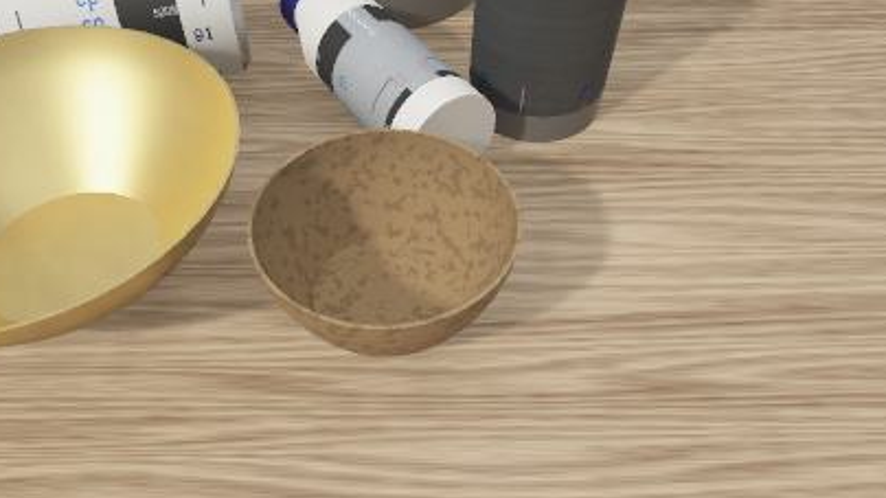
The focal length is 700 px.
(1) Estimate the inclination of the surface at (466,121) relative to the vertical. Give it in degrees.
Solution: 0
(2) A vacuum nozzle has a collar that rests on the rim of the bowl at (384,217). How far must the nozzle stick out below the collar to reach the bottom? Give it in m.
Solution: 0.041
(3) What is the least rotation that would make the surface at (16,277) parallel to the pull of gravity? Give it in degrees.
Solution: 90
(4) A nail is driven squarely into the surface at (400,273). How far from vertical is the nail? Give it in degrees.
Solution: 0
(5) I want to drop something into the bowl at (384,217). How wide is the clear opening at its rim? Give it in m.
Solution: 0.092
